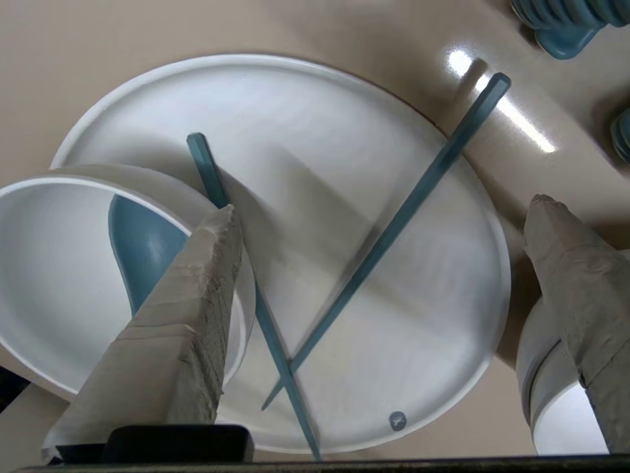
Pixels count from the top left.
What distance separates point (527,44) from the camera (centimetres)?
It's 16.4 centimetres away.
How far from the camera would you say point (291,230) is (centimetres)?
It's 21.6 centimetres away.
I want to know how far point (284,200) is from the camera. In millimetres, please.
Roughly 210 millimetres.
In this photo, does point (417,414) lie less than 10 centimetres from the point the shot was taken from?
no
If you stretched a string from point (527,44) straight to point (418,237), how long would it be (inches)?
They're about 3.7 inches apart.
